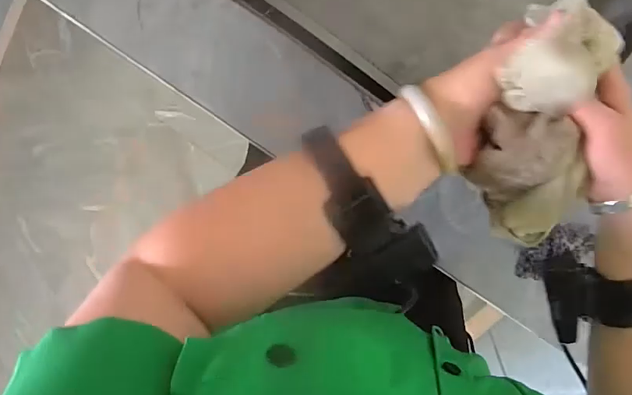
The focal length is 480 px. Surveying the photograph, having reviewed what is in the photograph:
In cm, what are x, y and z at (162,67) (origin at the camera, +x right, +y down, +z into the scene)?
(-14.7, -12.3, 43.0)

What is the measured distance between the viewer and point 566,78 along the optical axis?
9.84 inches

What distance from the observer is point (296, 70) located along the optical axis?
0.43 meters

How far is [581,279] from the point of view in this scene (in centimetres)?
31.4

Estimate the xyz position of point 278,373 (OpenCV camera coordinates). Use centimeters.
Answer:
(-1.6, 7.6, 19.9)

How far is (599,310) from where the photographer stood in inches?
12.12

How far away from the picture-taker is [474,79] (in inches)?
11.26

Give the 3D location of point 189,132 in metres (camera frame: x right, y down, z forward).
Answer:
(-0.355, -0.181, 1.308)

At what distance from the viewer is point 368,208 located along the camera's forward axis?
0.29 meters

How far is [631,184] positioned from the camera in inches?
10.84

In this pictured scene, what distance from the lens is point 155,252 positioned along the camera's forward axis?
0.930ft

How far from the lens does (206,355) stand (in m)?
0.20
